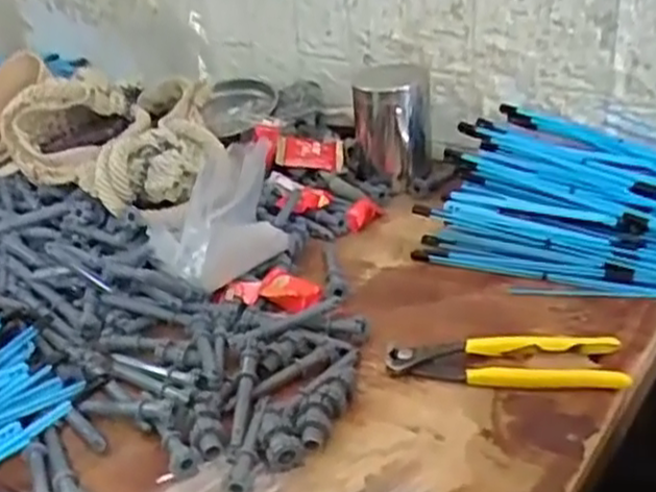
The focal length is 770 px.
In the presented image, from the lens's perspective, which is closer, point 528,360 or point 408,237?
point 528,360

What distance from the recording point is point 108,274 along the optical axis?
2.154 feet

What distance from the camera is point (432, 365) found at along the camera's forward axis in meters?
0.569

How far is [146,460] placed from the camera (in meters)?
0.525

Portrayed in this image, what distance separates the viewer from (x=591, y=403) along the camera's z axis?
52.7 cm

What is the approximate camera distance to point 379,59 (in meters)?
0.880

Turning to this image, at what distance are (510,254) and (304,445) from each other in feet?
0.897

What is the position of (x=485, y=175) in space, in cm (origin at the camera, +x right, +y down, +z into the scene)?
(14.7, -6.6, 72.6)

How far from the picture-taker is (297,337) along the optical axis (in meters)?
0.598

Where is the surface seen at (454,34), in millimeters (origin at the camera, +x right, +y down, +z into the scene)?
(135, -226, 827)

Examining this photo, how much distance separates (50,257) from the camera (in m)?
0.666

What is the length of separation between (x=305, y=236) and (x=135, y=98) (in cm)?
24.8

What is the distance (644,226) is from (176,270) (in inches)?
15.48

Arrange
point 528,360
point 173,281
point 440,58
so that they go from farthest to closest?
1. point 440,58
2. point 173,281
3. point 528,360

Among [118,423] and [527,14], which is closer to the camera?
[118,423]

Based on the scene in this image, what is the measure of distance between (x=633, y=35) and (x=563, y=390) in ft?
1.191

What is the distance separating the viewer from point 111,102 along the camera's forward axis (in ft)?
2.608

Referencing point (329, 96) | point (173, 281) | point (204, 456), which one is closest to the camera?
point (204, 456)

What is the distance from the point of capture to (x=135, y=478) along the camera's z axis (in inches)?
20.15

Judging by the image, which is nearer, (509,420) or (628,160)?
(509,420)

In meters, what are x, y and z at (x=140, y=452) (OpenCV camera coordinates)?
(-0.130, 0.144, 0.530)

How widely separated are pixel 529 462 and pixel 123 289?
0.363 m

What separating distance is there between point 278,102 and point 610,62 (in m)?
0.374
